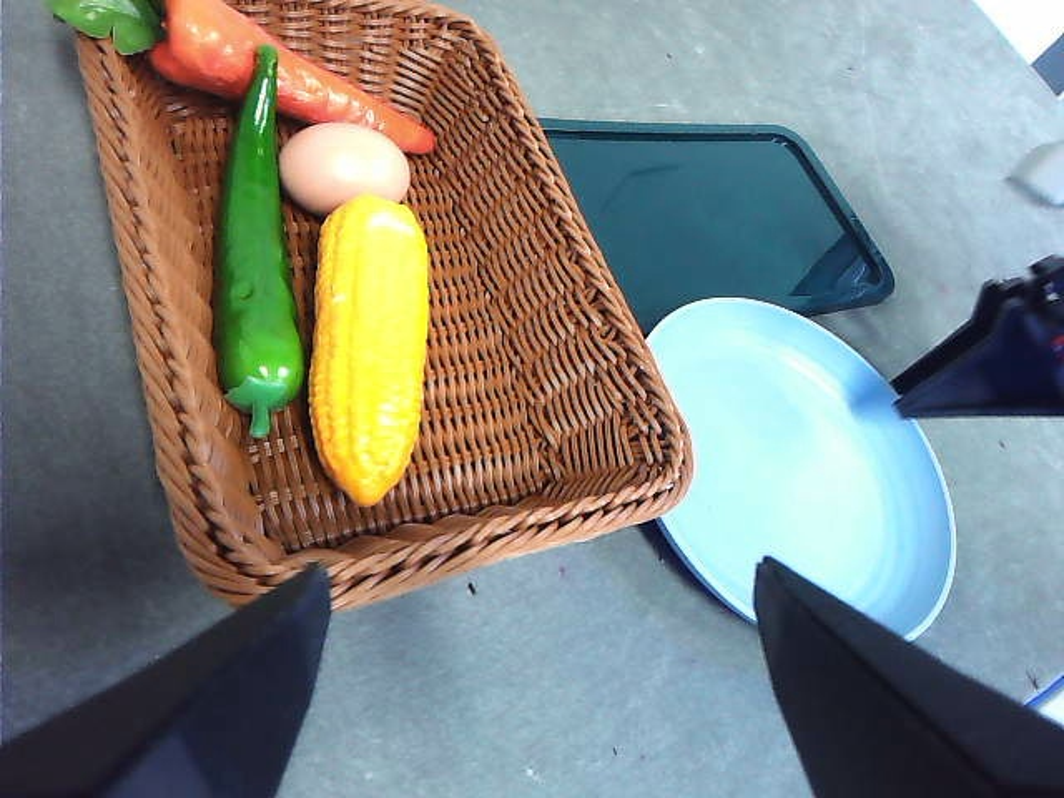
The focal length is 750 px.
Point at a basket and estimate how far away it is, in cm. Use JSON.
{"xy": [552, 444], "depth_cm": 35.3}
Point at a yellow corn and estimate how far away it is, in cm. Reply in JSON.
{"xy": [371, 295], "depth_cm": 30.0}
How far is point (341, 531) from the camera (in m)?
0.301
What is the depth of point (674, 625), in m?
0.348
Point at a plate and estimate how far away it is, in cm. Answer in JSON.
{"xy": [815, 477], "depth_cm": 42.7}
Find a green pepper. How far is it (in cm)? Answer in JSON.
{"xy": [256, 331], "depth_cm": 28.9}
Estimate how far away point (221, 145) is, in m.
0.374
